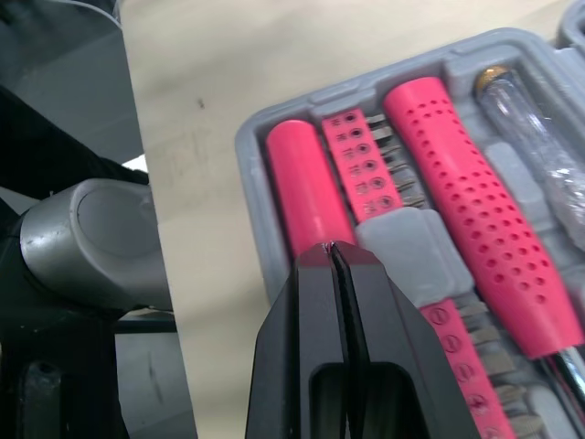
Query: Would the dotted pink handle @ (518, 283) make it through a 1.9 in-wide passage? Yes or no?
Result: yes
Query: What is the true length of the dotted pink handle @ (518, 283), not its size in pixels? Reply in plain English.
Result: The estimate for the length of the dotted pink handle @ (518, 283) is 4 in.
